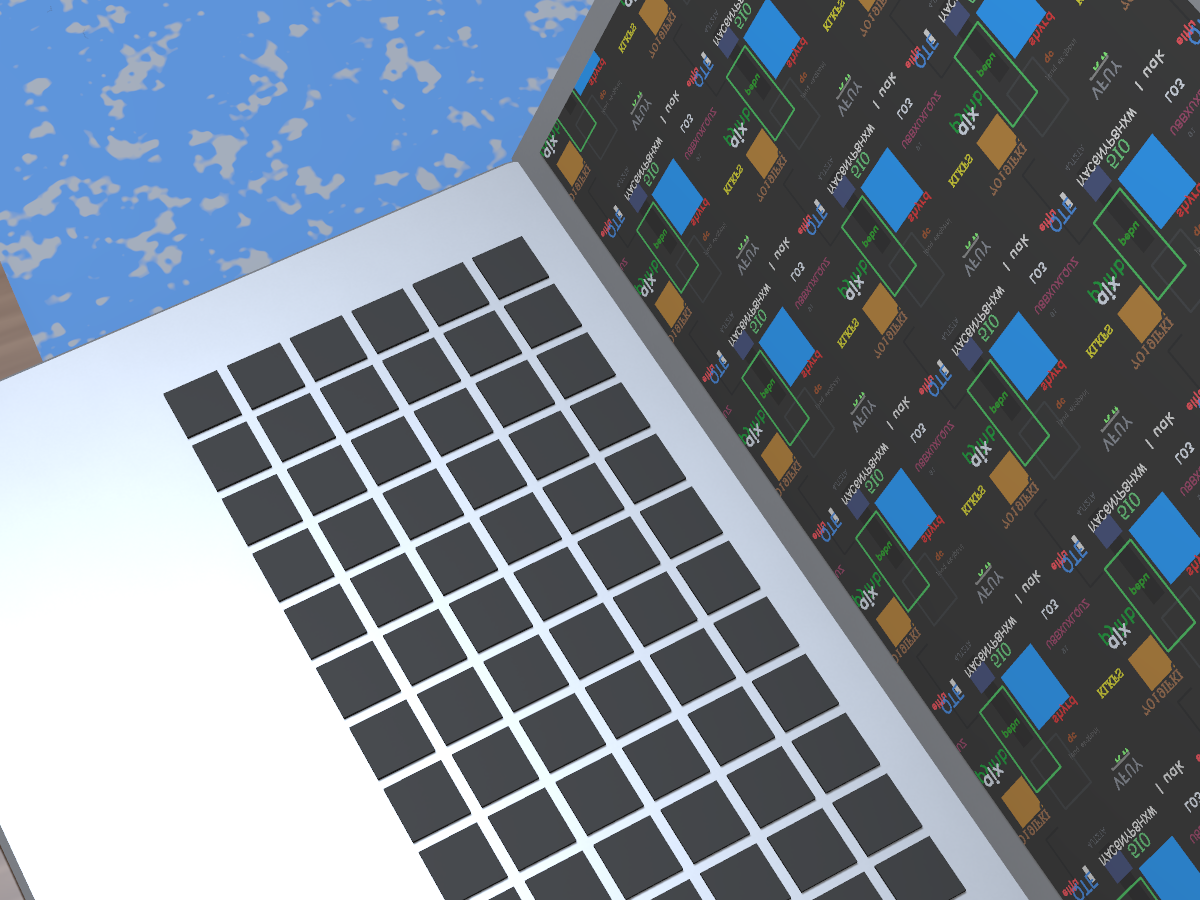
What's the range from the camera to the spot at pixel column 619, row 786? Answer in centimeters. 58.3
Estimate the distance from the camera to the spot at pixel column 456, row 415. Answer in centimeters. 64.0
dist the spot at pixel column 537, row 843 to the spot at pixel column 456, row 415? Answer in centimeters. 12.6
